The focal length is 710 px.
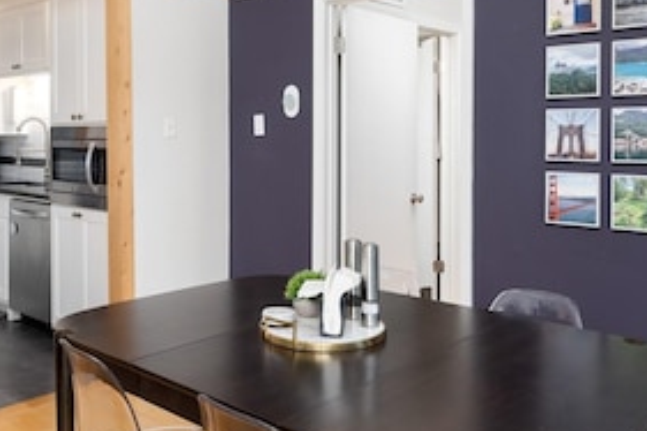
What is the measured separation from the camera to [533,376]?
1.66 metres

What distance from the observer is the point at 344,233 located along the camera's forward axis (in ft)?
12.6

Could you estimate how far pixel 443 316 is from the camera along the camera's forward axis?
216 centimetres

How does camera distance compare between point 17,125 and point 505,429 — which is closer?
point 505,429

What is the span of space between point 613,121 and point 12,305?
3954 mm

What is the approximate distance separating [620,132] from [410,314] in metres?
1.22

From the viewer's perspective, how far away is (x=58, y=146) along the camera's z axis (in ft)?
14.2

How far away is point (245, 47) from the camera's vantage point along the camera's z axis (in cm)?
406

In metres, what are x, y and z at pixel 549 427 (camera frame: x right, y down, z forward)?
(0.41, 0.38, 1.38)

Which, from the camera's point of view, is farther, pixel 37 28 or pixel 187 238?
pixel 37 28

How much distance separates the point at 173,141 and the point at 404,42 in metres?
1.48

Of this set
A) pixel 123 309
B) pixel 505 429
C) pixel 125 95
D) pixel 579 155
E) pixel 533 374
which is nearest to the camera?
pixel 505 429

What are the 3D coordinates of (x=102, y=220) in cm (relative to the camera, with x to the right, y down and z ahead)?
(-126, 2, 399)

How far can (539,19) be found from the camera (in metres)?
2.91

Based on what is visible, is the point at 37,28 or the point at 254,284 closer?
the point at 254,284

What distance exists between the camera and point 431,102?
4830mm

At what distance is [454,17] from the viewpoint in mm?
4910

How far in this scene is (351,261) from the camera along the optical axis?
6.70ft

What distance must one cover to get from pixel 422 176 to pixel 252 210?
1.21 metres

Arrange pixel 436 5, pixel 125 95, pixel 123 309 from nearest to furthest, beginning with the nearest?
1. pixel 123 309
2. pixel 125 95
3. pixel 436 5

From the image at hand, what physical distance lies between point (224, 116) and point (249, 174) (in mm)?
395

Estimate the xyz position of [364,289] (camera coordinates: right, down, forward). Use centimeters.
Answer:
(11, 20, 199)

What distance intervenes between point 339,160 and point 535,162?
1.13 meters
